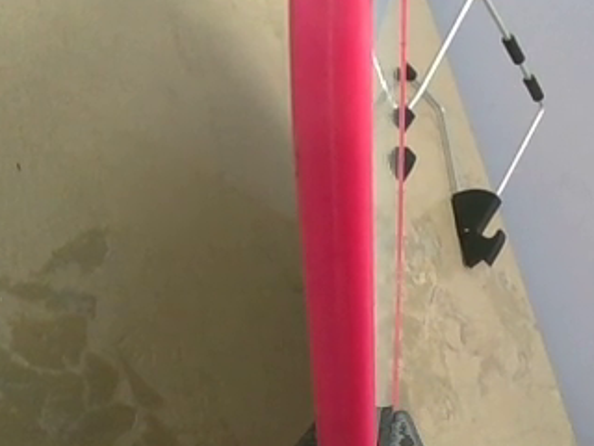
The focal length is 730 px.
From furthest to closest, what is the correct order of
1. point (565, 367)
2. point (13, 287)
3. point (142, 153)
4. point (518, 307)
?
1. point (565, 367)
2. point (518, 307)
3. point (142, 153)
4. point (13, 287)

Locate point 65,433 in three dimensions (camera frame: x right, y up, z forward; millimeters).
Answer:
(-74, -69, 240)

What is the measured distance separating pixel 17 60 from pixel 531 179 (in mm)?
584

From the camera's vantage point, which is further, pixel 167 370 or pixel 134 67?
pixel 134 67

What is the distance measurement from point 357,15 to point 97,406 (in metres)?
0.221

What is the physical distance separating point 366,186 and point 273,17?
43.4cm

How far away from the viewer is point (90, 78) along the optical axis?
12.59 inches

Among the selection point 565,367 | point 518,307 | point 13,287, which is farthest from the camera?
point 565,367

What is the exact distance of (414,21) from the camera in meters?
0.744

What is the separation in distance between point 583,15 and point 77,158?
61.2cm

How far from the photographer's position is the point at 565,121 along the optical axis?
29.21 inches

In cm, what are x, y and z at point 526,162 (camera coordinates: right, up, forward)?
(24.6, 6.5, 76.3)

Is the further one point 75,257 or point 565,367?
point 565,367

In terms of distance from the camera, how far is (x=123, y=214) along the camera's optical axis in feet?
0.994

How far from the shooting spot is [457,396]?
0.491 metres

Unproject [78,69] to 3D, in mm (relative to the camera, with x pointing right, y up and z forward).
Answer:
(-86, 61, 317)

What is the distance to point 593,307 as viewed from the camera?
0.713 meters

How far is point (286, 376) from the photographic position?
0.344 m

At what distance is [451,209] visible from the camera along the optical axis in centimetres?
62.6

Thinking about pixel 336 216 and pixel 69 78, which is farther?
pixel 69 78

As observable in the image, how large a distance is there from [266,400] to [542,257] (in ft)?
1.655

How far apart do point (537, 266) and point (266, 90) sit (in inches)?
16.94

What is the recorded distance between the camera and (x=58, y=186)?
0.927 feet
